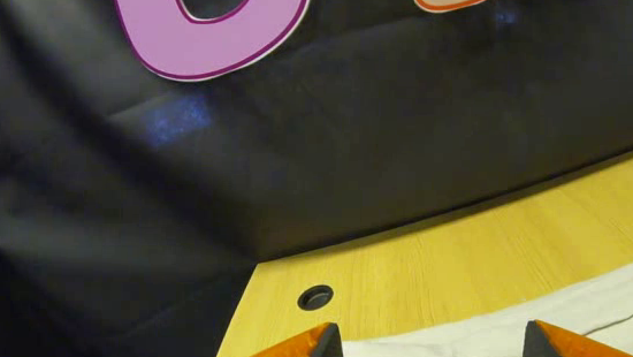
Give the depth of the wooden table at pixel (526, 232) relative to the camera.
Looks like 425 millimeters.
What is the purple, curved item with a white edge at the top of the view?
A decorative cut-out, possibly a letter
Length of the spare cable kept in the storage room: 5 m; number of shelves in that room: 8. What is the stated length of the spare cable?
5 m
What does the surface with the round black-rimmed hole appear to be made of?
It appears to be made of light-coloured wood or a wood-effect laminate.
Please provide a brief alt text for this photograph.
Tabletop before a dark backdrop, seen between gripper tips
